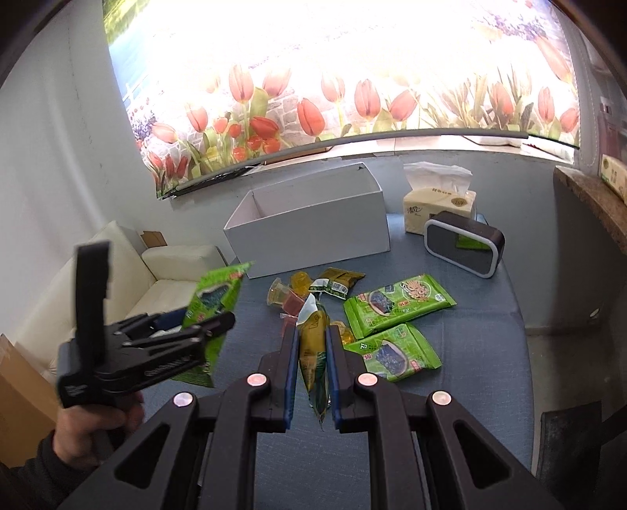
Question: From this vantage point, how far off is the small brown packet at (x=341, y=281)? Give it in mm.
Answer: Around 372mm.

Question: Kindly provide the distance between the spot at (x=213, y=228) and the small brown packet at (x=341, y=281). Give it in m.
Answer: Around 0.738m.

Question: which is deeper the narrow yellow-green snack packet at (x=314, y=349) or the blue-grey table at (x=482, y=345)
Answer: The blue-grey table.

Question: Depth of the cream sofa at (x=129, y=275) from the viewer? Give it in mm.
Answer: Around 1071mm.

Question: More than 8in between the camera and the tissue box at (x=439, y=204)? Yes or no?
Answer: Yes.

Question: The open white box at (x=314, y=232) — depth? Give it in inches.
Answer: Around 16.2in.

